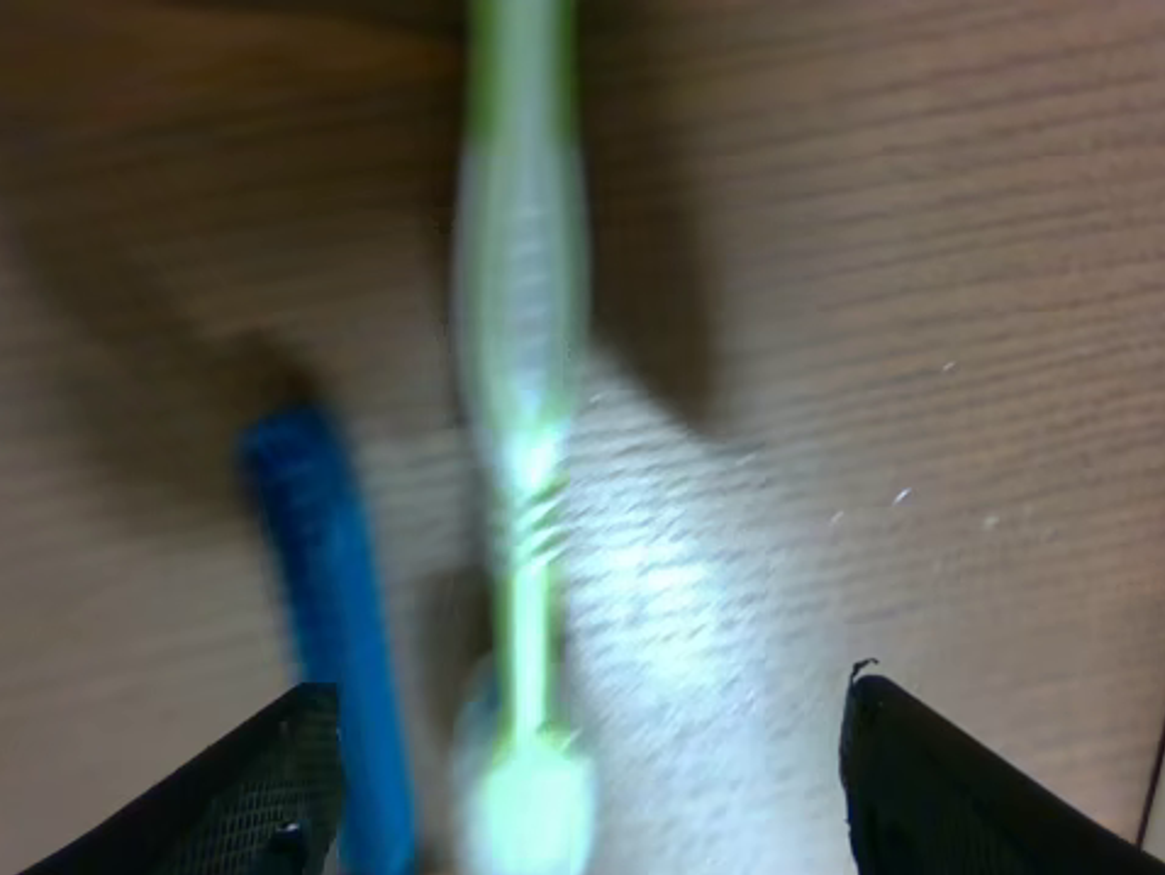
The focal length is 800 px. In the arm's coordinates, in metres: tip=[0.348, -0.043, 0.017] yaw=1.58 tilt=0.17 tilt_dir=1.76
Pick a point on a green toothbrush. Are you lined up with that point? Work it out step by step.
Green toothbrush: pixel (525, 771)
Where the gripper would land: (544, 608)
Offset right in the image: about -0.003 m
Offset up in the image: about -0.029 m
Image right, in the arm's axes = (cos(yaw), sin(yaw)) = (cos(1.58), sin(1.58)) = (-0.009, 1.000)
Image up, in the arm's axes = (-sin(yaw), cos(yaw)) = (-1.000, -0.009)
Move = offset right * image right + offset up * image up = -0.003 * (-0.009, 1.000) + (-0.029) * (-1.000, -0.009) = (0.029, -0.003) m
Target = tip + move = (0.348, -0.043) + (0.029, -0.003) = (0.377, -0.046) m
Length of the move = sqrt(0.029^2 + (-0.003)^2) = 0.029 m
Lined up (within 0.02 m)? 0.029 >= 0.02, so no
